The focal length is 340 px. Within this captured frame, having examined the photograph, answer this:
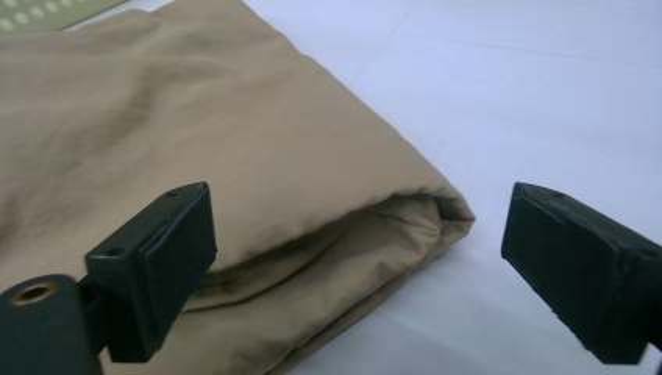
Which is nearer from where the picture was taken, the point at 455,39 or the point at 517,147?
the point at 517,147

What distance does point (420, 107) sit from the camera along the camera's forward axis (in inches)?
8.55

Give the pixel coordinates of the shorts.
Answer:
(194, 157)

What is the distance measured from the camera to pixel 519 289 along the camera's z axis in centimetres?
13.4

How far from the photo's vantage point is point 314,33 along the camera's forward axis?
0.30 m

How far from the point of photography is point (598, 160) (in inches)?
6.96

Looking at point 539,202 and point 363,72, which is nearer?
point 539,202

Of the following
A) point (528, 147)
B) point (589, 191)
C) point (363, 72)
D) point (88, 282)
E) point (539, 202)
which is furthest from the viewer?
point (363, 72)

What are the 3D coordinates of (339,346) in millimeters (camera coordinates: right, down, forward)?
(3, 58, 124)

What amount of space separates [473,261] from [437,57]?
176mm

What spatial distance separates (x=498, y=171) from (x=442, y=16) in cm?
19.9

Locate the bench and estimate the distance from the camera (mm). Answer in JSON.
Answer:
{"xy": [506, 86], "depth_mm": 227}

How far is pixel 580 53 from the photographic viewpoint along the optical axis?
250mm

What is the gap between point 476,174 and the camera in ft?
0.57

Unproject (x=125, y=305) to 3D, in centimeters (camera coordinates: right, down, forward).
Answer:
(-3.7, 2.1, 6.1)

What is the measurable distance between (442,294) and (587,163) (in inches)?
4.47

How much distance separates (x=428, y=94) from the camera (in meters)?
0.23

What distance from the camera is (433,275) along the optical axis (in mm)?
140

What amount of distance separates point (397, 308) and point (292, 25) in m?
0.28
